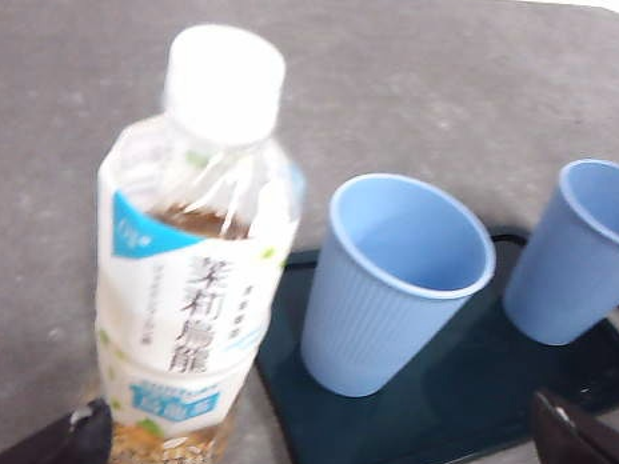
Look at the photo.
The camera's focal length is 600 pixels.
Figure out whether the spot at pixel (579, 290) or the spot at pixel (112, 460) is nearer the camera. spot at pixel (112, 460)
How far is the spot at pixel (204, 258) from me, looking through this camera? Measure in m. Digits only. 0.174
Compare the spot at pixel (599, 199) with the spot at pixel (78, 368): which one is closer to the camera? spot at pixel (78, 368)
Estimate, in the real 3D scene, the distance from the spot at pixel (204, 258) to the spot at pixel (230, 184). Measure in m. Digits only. 0.022
